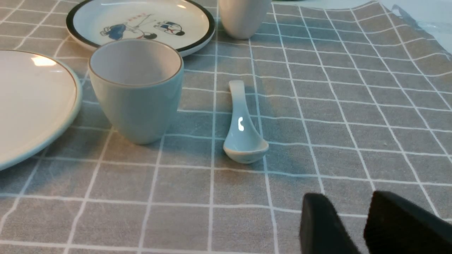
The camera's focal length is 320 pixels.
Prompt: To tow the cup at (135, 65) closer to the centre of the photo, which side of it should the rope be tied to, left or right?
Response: right

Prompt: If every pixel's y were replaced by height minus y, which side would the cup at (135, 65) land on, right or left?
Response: left

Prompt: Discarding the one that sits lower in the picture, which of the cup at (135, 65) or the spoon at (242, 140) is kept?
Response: the cup

